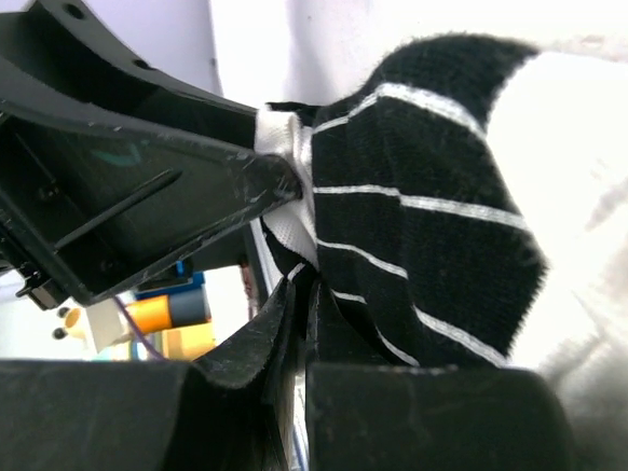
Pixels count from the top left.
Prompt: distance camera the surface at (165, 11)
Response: Approximately 55.3 cm

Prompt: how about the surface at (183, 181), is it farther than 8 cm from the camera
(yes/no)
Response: Yes

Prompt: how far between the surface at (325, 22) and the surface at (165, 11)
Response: Approximately 52.9 cm

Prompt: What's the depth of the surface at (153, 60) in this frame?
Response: Approximately 60.2 cm

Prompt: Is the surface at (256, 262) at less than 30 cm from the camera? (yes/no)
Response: No

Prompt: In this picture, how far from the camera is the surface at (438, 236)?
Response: Approximately 6.6 cm

